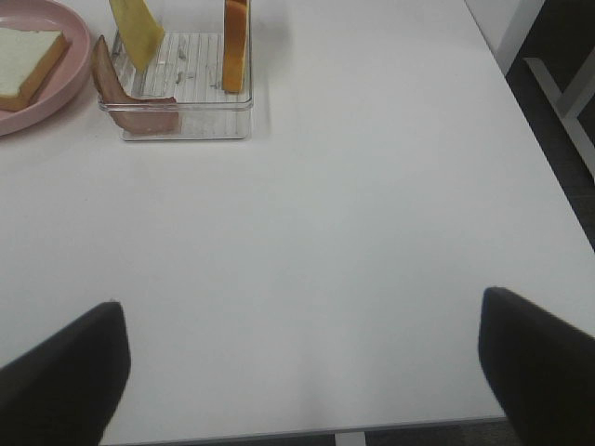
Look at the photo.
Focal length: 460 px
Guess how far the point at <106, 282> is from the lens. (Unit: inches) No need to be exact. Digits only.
14
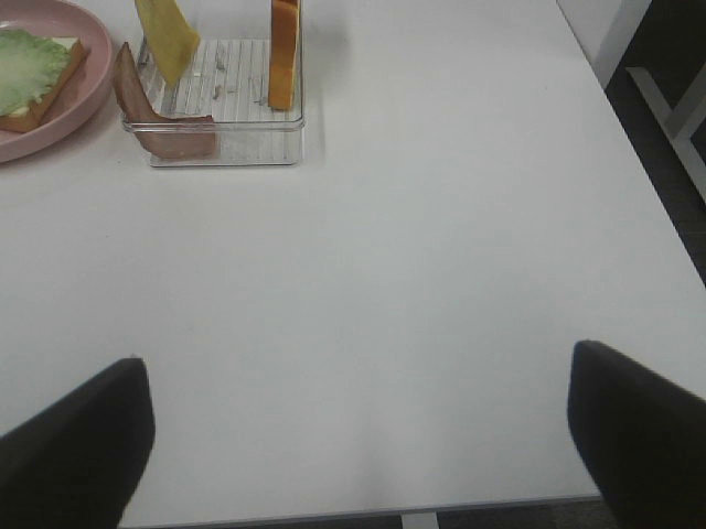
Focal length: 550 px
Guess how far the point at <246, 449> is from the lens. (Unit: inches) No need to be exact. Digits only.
13
